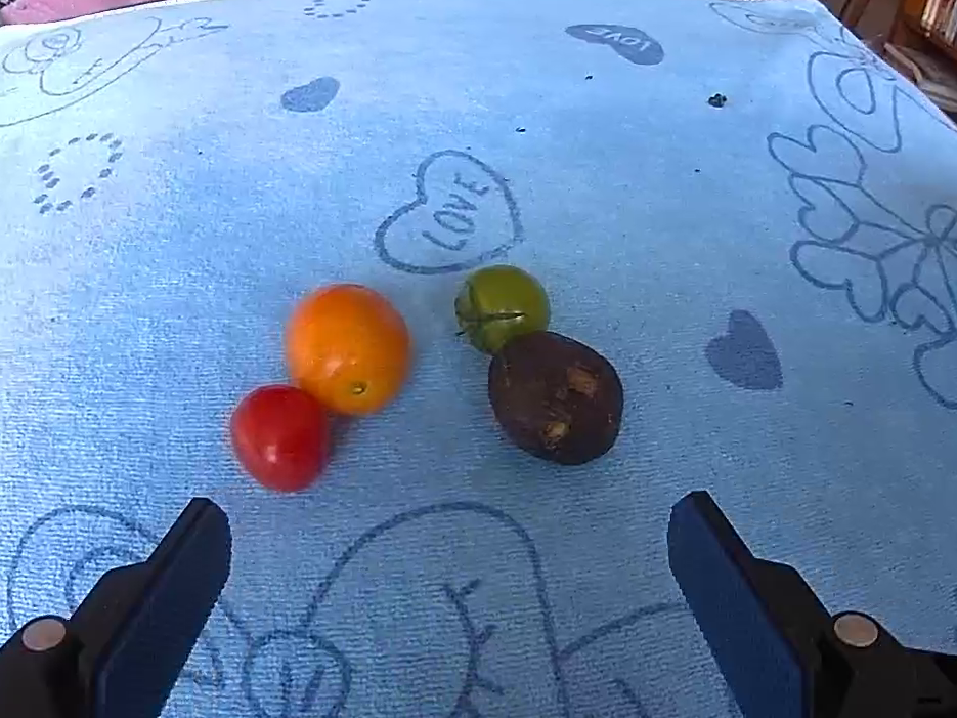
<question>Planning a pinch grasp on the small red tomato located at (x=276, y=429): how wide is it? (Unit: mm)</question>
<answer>26 millimeters</answer>
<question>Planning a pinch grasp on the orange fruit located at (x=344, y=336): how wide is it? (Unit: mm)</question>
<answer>37 millimeters</answer>
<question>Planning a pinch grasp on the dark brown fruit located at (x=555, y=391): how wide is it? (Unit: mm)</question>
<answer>39 millimeters</answer>
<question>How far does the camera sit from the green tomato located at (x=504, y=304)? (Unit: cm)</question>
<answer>19.0 centimeters</answer>
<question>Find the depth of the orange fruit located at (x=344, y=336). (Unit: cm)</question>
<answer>17.1 centimeters</answer>
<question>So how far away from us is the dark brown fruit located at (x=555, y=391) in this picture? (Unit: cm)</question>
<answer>16.5 centimeters</answer>
